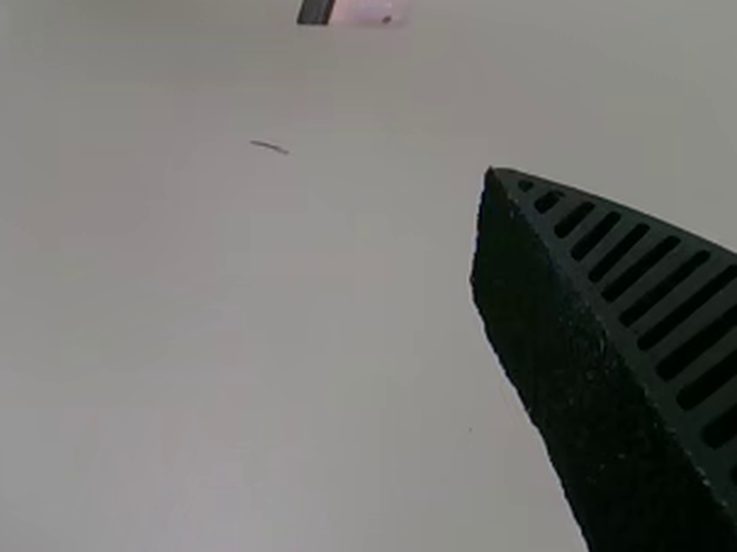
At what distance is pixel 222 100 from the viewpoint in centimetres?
49.7

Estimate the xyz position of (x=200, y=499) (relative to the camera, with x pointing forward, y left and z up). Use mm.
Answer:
(432, 76, -101)

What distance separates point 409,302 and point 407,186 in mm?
56

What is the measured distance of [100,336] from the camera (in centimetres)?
47.9

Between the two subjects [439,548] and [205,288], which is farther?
[205,288]

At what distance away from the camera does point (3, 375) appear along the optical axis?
1.623ft

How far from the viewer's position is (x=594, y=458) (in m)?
0.097

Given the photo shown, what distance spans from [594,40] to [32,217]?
0.310 m

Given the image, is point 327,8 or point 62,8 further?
point 62,8

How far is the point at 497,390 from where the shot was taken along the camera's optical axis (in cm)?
40.1

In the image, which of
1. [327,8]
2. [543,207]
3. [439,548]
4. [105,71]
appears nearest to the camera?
[543,207]

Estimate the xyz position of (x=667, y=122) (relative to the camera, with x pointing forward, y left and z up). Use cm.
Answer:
(41.0, -12.1, 6.3)

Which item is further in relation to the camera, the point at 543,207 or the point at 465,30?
the point at 465,30

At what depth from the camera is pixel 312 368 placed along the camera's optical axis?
0.432m

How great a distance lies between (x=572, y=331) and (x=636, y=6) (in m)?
0.367

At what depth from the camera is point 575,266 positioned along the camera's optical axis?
10.2cm

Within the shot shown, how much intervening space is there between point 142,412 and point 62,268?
100mm

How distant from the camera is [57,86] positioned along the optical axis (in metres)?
0.548

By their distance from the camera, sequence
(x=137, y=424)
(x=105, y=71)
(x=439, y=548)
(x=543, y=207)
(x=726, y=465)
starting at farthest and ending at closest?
(x=105, y=71)
(x=137, y=424)
(x=439, y=548)
(x=543, y=207)
(x=726, y=465)

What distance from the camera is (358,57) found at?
1.559 feet

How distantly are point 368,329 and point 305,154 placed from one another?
0.319 feet

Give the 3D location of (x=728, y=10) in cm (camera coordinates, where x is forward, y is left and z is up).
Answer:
(41.6, -14.8, 11.1)

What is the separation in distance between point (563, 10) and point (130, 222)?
238mm
